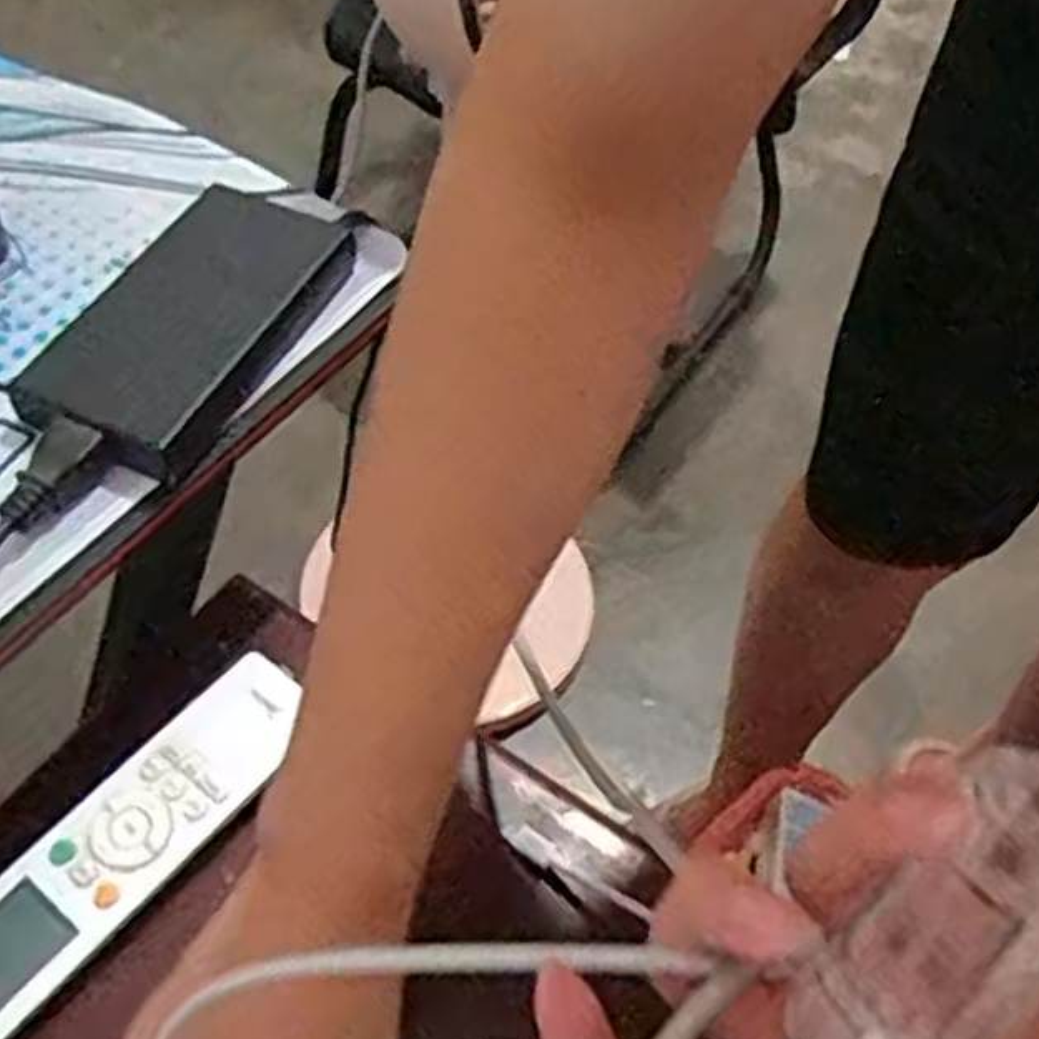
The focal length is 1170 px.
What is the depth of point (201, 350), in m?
0.484
